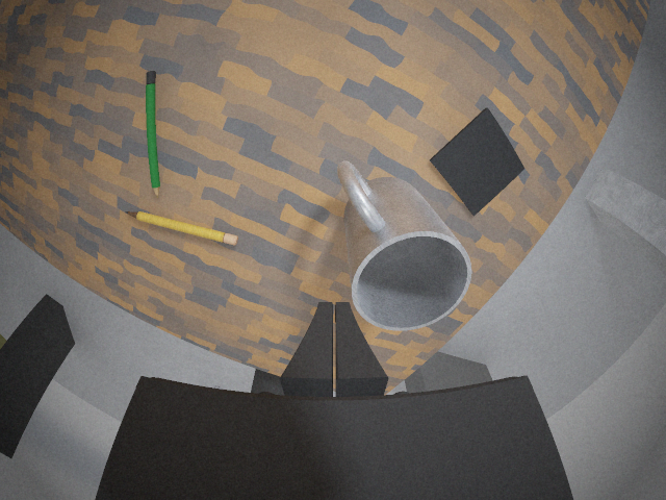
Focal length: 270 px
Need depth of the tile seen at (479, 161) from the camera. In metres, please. 0.212 m
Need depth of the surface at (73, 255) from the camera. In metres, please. 0.263 m
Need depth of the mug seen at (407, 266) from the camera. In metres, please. 0.230 m
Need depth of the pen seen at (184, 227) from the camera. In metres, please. 0.237 m
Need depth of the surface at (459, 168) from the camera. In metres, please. 0.216 m
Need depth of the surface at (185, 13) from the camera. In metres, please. 0.143 m
